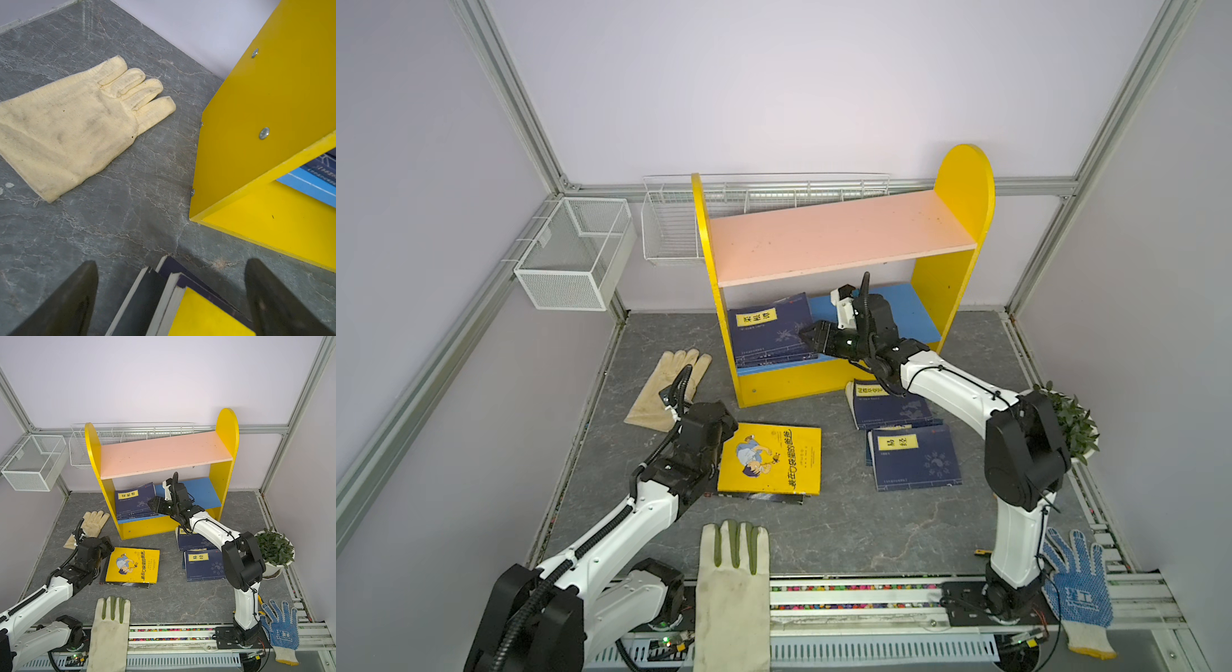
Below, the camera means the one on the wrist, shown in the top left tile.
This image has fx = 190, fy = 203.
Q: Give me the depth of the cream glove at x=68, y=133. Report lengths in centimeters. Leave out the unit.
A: 24.3
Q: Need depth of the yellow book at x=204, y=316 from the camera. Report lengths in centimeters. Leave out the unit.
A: 14.4
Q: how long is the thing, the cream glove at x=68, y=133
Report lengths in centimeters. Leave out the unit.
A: 23.1
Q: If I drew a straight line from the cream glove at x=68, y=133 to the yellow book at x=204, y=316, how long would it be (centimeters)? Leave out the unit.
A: 23.2
